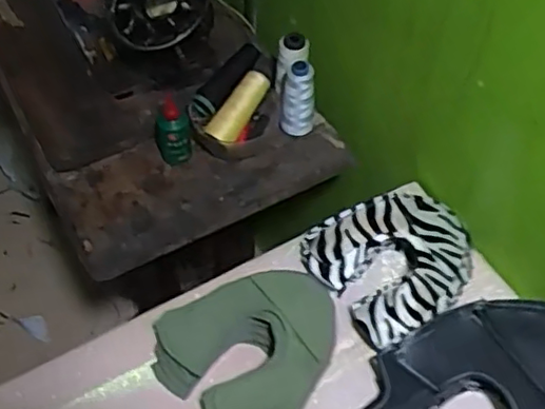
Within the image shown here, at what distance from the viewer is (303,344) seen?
672mm

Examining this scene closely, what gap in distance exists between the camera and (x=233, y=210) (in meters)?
0.890

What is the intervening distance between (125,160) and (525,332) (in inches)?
21.36

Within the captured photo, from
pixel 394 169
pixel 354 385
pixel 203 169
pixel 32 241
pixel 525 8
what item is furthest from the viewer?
pixel 32 241

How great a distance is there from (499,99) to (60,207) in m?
0.572

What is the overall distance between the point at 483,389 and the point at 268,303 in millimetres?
243

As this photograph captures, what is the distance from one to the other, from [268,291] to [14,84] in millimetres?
604

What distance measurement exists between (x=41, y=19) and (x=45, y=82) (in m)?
0.114

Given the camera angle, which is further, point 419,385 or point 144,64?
point 144,64

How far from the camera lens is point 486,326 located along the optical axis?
68.3cm

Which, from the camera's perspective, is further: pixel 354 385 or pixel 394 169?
pixel 394 169

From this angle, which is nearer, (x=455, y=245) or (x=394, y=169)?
(x=455, y=245)

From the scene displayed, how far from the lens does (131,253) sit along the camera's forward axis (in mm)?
843

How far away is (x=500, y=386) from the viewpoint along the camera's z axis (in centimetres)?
66.3

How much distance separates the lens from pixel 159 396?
71.6 centimetres

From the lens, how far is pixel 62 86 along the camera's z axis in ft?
3.367

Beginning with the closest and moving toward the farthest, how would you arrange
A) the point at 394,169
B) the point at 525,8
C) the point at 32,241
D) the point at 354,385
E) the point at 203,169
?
1. the point at 525,8
2. the point at 354,385
3. the point at 203,169
4. the point at 394,169
5. the point at 32,241

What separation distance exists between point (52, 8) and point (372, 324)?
730 mm

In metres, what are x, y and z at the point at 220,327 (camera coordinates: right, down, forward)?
(-0.056, 0.134, 0.725)

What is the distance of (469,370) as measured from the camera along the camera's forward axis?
0.680 m

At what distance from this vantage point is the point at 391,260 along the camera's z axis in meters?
0.822

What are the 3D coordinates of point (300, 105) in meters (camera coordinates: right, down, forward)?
(0.039, -0.135, 0.910)

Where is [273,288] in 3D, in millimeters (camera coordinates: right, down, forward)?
(1, 91, 717)
